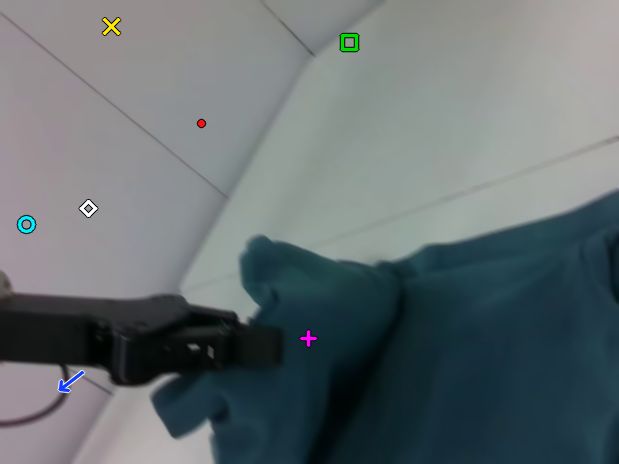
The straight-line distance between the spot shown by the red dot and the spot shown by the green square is 30.8 centimeters.
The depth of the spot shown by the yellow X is 95.4 centimeters.
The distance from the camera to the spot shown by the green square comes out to 107.6 centimeters.
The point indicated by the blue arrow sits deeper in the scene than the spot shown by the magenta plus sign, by 47.5 centimeters.
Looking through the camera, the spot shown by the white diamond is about 90.1 centimeters away.
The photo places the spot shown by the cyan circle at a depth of 84.6 centimeters.
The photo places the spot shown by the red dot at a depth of 103.6 centimeters.
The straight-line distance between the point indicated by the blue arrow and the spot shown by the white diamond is 26.8 centimeters.
